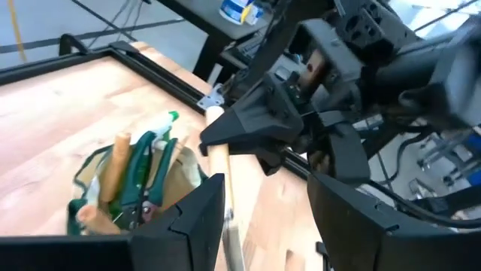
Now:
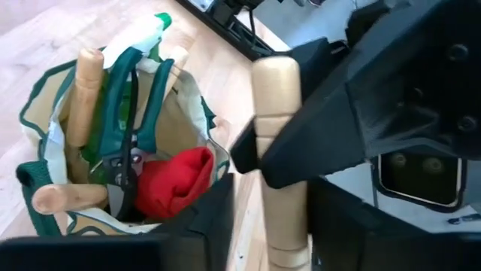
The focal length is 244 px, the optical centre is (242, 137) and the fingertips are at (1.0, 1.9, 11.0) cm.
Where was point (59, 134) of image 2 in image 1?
[97, 185]
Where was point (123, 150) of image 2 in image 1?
[137, 202]
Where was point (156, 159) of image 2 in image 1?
[162, 211]
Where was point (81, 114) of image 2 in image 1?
[113, 175]
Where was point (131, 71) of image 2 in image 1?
[148, 146]
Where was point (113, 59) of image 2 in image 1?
[137, 139]
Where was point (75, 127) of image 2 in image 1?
[107, 186]
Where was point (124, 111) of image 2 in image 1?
[141, 177]
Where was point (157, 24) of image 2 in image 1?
[169, 118]
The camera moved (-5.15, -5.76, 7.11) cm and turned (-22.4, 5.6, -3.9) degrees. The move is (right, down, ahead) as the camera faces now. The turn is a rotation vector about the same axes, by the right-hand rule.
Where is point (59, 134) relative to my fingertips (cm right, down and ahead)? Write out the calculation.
In image 1: (97, 185)
Lens distortion: small
With the camera's turn undone = (97, 185) rotated by (22.4, -5.6, 3.9) degrees = (61, 77)
Parallax in y = 77 - 134 = -57 px
Pixels from centre = 77 - 137 = -60 px
Depth = (focal length × move down - pixels from centre × move ahead) / parallax = (244 × (-5.76) - (-60) × 7.11) / (-57) = (-1405.44 - (-426.6)) / (-57) = -978.84 / (-57) = 17.2 cm
Right of the camera = (x - centre x) × depth / focal length = (59 - 242) × 17.2 / 244 = -12.9 cm
Down from the camera = (y - centre y) × depth / focal length = (134 - 137) × 17.2 / 244 = -0.2 cm
Offset = (right, down, depth) - fingertips = (-12.9, -0.2, 17.2) - (1.0, 1.9, 11.0) = (-13.9, -2.1, 6.2) cm
Between the fingers? no
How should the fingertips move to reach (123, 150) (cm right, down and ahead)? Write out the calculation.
In image 1: (137, 202)
Lens distortion: small
With the camera's turn undone = (137, 202) rotated by (22.4, -5.6, 3.9) degrees = (109, 97)
Parallax in y = 97 - 150 = -53 px
Pixels from centre = 97 - 137 = -40 px
Depth = (focal length × move down - pixels from centre × move ahead) / parallax = (244 × (-5.76) - (-40) × 7.11) / (-53) = (-1405.44 - (-284.4)) / (-53) = -1121.04 / (-53) = 21.2 cm
Right of the camera = (x - centre x) × depth / focal length = (123 - 242) × 21.2 / 244 = -10.3 cm
Down from the camera = (y - centre y) × depth / focal length = (150 - 137) × 21.2 / 244 = 1.1 cm
Offset = (right, down, depth) - fingertips = (-10.3, 1.1, 21.2) - (1.0, 1.9, 11.0) = (-11.3, -0.8, 10.2) cm
Between the fingers? no
